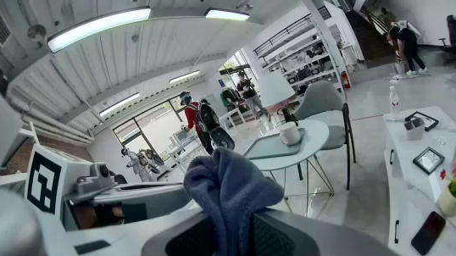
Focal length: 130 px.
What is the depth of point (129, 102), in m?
3.64
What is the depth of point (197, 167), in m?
0.11
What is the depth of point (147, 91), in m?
3.76
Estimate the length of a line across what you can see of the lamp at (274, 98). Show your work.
Real span ≈ 17.2 cm
Edges: (261, 99), (292, 98)
Span in pixels = √((292 − 261)² + (99 − 98)²) = 31 px
